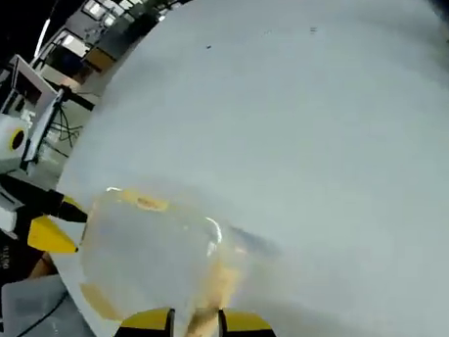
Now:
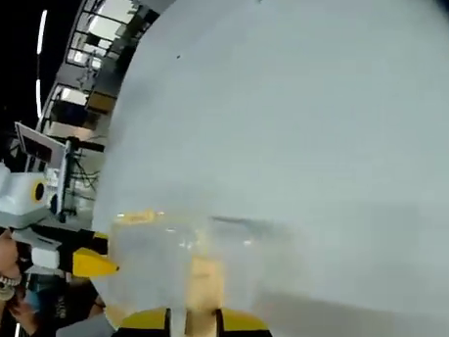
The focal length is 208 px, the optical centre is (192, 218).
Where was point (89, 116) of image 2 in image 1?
[82, 69]
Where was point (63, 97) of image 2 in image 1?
[64, 43]
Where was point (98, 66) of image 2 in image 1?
[110, 23]
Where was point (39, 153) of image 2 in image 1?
[27, 93]
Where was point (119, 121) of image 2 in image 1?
[118, 87]
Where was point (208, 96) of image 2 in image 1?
[227, 100]
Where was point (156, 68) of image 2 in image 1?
[176, 48]
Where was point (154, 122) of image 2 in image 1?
[158, 102]
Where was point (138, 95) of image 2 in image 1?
[148, 68]
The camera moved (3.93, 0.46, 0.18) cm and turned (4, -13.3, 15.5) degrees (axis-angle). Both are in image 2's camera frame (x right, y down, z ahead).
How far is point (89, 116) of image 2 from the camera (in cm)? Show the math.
In image 1: (82, 69)
Lens distortion: too large to triangulate
Depth by eye ≈ 438.4 cm
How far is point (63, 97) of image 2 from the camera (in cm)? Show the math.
In image 1: (64, 43)
Lens distortion: too large to triangulate
Depth by eye ≈ 394.9 cm
